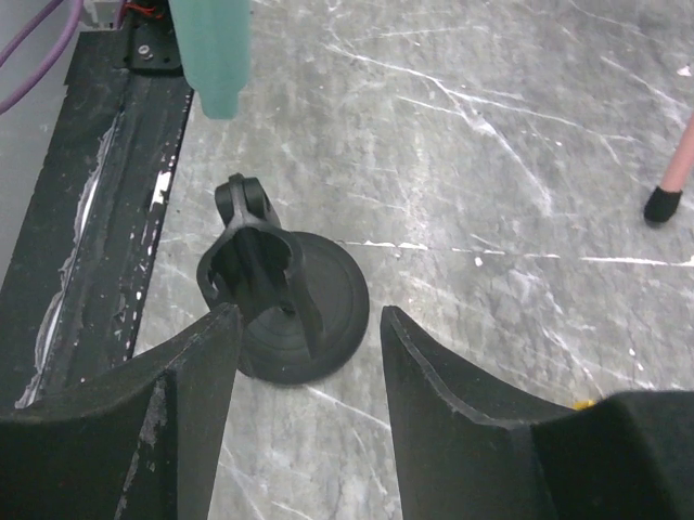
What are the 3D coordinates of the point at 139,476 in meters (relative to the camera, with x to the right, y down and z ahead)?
(-0.032, 0.034, 0.071)

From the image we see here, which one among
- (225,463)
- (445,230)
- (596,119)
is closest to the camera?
(225,463)

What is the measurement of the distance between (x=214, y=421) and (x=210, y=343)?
0.069 feet

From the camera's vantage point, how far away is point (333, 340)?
13.37 inches

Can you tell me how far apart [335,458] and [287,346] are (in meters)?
0.083

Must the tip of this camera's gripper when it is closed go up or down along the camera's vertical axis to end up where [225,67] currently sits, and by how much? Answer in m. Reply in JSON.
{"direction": "up", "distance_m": 0.105}

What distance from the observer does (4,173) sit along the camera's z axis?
0.399 meters

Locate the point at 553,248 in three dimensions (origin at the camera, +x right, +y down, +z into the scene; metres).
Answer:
(0.158, -0.009, 0.367)

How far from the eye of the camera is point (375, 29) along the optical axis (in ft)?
1.462

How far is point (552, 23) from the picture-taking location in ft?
1.449

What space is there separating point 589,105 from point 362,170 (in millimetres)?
203

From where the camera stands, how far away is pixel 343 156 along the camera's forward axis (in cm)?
40.0

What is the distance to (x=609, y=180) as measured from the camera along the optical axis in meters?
0.386

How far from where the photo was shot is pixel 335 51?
438 millimetres

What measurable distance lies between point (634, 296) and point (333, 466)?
0.821 ft

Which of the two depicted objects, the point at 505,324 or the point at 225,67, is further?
the point at 505,324

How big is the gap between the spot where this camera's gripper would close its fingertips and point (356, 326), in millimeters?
201

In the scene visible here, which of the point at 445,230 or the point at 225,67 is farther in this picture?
the point at 445,230

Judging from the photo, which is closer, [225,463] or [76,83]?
[225,463]

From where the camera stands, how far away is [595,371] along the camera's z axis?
1.102ft

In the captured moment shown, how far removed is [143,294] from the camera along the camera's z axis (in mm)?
363

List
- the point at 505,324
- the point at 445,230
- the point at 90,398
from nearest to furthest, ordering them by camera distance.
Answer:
the point at 90,398, the point at 505,324, the point at 445,230

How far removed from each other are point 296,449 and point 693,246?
0.331 metres

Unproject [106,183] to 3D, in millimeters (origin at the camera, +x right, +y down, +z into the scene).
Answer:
(-207, -66, 395)

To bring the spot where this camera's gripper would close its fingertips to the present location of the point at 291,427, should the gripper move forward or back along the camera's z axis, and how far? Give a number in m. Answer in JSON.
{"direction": "forward", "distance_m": 0.179}

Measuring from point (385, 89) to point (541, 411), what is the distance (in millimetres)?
393

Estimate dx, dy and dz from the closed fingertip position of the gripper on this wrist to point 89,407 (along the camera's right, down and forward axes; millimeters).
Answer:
(-25, 4, -81)
